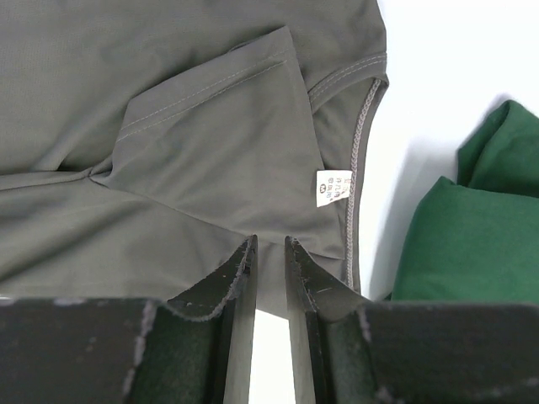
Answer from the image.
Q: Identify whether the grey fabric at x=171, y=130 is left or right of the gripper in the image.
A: Left.
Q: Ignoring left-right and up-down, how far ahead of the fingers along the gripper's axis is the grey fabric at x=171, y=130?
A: 9.6 centimetres.
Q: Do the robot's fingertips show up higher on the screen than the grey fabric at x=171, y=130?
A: No.
